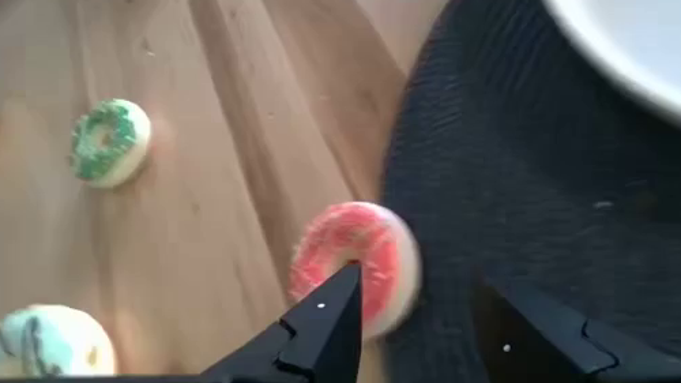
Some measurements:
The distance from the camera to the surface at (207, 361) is 7 inches.
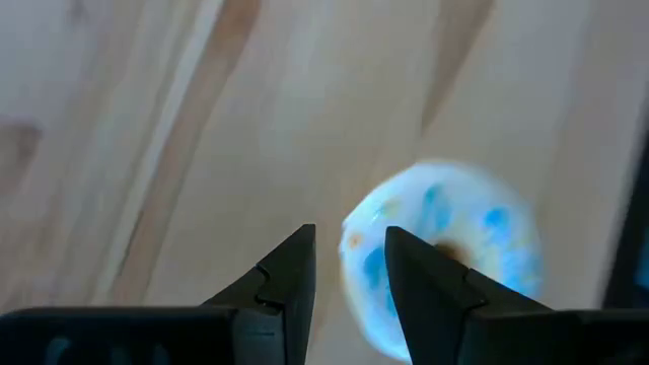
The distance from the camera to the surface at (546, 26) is 7 inches.
